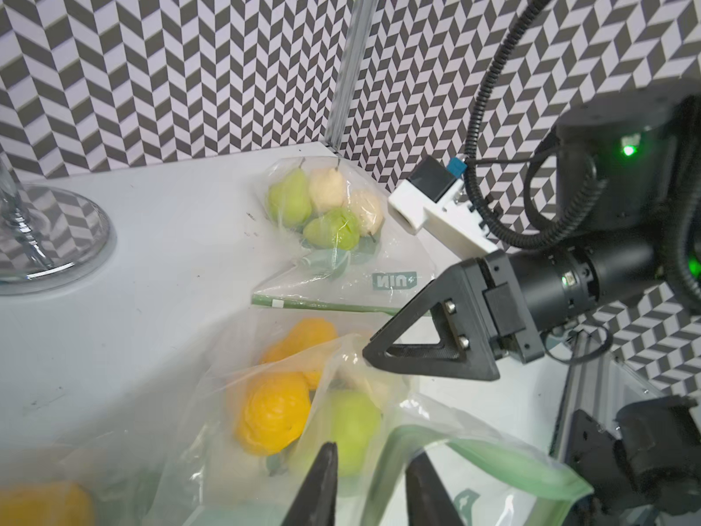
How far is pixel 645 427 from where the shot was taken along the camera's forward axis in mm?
278

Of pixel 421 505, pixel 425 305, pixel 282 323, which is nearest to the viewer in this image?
pixel 421 505

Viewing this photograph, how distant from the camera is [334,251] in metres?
0.447

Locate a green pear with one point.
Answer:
(350, 428)

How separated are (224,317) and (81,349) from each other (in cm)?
13.3

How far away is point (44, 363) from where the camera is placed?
26.1 centimetres

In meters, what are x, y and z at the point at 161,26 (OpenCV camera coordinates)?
(-0.256, -0.300, 0.406)

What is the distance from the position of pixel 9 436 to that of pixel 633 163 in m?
0.453

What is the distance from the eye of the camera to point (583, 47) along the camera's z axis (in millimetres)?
441

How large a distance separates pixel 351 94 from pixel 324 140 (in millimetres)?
124

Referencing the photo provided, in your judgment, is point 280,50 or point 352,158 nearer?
point 280,50

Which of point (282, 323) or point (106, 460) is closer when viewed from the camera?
point (106, 460)

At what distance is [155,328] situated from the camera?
314 millimetres

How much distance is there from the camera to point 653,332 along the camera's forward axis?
0.513 meters

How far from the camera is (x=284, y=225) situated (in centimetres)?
45.4

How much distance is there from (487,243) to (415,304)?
0.202ft

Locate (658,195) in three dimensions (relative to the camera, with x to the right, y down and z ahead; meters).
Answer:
(0.166, -0.034, 0.162)

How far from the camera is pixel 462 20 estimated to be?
519 mm
